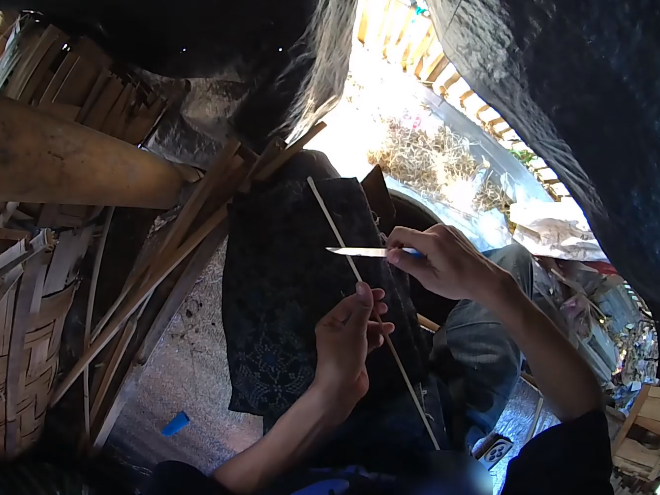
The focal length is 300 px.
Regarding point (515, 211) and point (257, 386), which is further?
point (515, 211)

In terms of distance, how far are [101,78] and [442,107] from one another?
1.087 m

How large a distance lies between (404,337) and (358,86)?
97.8 cm

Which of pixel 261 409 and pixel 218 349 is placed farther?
pixel 218 349

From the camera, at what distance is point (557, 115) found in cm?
41.2

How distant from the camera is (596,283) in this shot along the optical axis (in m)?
1.087

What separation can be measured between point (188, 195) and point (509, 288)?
0.465 metres

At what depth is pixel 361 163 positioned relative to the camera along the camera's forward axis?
1.034m

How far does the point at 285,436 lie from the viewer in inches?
10.39

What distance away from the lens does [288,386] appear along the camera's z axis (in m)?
0.346

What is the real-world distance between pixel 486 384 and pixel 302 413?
0.940 feet

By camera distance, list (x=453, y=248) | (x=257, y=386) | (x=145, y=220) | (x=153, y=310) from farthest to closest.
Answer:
(x=145, y=220) > (x=153, y=310) > (x=257, y=386) > (x=453, y=248)

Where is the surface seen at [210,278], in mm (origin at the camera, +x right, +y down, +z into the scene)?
(-204, 57, 491)

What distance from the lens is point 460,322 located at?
19.09 inches

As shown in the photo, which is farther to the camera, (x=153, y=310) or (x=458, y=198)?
(x=458, y=198)

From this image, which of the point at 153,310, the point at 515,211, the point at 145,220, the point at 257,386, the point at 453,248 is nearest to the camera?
the point at 453,248

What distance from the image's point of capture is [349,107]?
1037 mm

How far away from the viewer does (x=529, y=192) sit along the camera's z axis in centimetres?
105.5

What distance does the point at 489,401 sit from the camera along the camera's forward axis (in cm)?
36.5

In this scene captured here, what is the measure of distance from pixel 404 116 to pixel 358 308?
918 mm

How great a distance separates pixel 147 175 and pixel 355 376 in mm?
326

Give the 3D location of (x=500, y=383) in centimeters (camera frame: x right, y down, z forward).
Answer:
(26.4, 21.7, 38.2)

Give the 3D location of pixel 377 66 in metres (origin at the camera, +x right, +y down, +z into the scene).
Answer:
(0.200, -0.720, 1.046)
